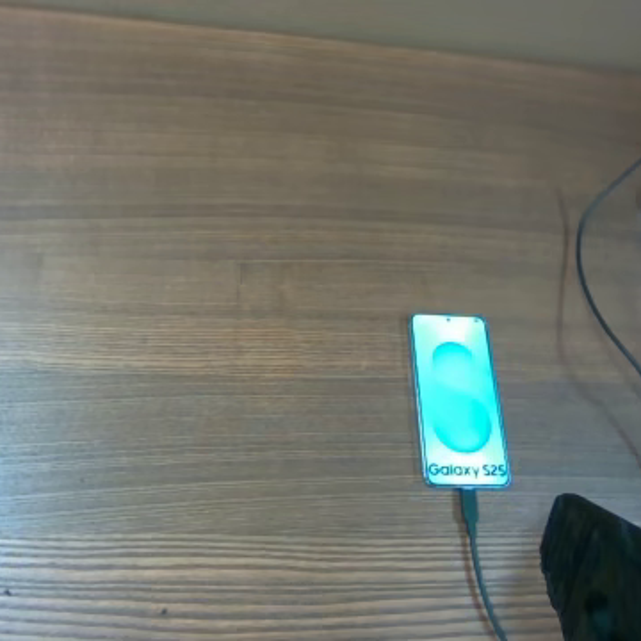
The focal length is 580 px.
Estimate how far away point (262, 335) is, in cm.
47.6
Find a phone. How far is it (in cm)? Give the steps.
Location: (456, 390)
Opposite edges: (452, 316), (468, 486)
Apparent size = sqrt((468 - 452)^2 + (486 - 316)^2) = 171 px
True size ≈ 14.3 cm
Depth = focal length * true size / apparent size = 580 * 14.3 / 171 = 48.5 cm
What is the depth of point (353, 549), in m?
0.421
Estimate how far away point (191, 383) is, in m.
0.451
